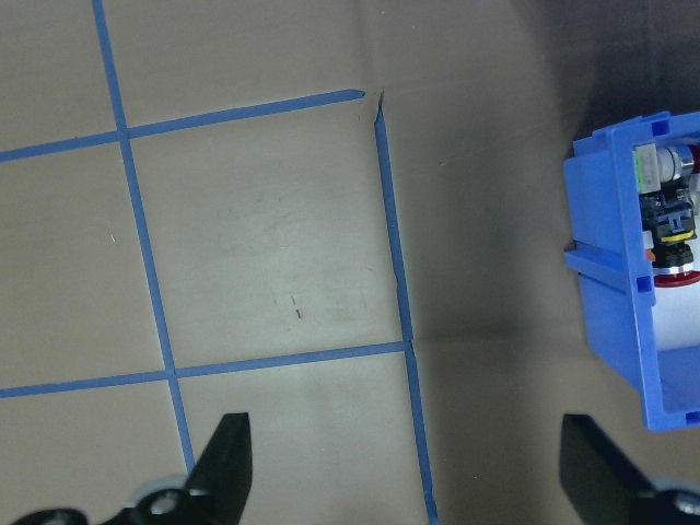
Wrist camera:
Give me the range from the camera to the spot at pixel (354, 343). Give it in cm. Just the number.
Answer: 49.1
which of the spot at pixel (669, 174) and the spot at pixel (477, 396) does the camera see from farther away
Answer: spot at pixel (477, 396)
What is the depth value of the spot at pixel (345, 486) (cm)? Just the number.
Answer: 51.3
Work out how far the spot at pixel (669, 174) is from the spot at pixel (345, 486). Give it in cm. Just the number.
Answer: 40.7
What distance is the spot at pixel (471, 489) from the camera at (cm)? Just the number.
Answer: 50.2
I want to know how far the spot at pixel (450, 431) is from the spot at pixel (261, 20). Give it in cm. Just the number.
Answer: 42.4
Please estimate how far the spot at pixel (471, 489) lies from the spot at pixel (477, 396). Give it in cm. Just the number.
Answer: 9.7
